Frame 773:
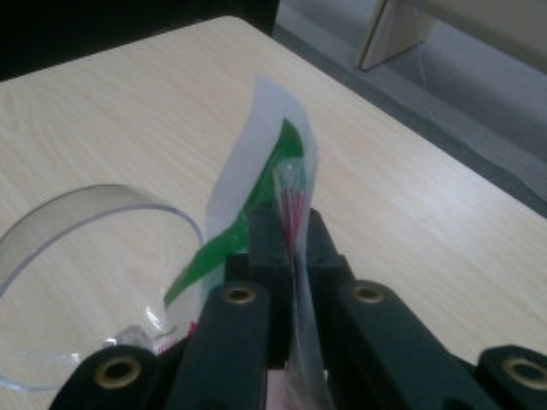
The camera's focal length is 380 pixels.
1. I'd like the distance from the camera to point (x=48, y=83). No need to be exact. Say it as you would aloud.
forty centimetres
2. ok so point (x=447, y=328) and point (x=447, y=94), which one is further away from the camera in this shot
point (x=447, y=94)
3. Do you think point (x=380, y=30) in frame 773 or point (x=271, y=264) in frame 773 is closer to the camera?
point (x=271, y=264) in frame 773
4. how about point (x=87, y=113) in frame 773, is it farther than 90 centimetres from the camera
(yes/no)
no
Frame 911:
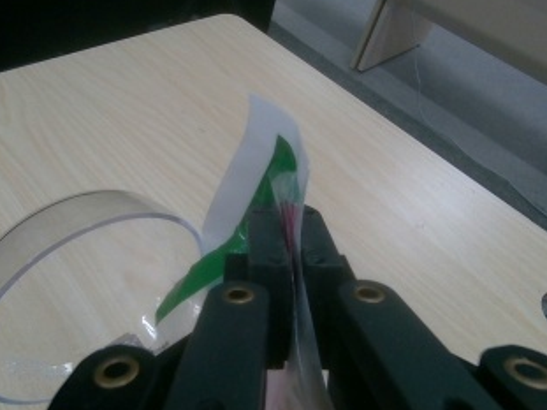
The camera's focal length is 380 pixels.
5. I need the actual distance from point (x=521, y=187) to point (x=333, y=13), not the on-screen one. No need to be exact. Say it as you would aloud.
one hundred twenty-eight centimetres
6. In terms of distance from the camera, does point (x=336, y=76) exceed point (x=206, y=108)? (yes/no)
yes
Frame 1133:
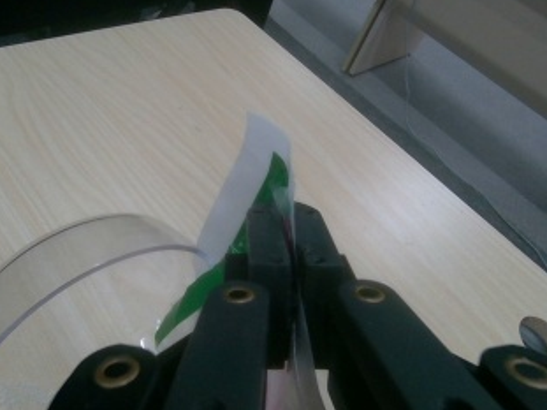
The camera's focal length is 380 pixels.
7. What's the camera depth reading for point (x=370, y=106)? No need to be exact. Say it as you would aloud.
one hundred sixty-nine centimetres
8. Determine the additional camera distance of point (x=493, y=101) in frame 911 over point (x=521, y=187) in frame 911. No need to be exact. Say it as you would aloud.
thirty-four centimetres
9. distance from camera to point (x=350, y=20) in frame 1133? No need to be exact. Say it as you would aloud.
two hundred ten centimetres
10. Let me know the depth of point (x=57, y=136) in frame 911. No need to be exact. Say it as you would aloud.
thirty-five centimetres
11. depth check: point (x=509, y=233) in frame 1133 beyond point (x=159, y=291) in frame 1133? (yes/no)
yes
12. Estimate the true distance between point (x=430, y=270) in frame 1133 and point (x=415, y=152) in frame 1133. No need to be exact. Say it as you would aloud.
one hundred thirty-three centimetres
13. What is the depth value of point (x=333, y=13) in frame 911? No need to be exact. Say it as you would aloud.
two hundred nine centimetres
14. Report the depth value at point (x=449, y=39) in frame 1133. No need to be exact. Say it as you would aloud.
one hundred forty-eight centimetres
